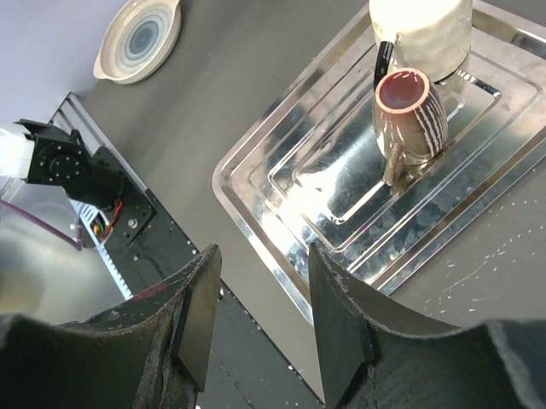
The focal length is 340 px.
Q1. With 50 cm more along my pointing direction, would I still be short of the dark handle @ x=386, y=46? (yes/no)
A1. no

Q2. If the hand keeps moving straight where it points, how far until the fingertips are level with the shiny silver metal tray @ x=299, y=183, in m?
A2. about 0.191 m

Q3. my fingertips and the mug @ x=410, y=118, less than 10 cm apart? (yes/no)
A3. no

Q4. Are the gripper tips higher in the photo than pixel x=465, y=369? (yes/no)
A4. yes

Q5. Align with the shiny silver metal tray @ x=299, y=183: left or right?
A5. right

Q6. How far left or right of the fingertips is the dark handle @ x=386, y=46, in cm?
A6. right: 10.7 cm

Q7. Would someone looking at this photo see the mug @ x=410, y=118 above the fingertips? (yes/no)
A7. yes

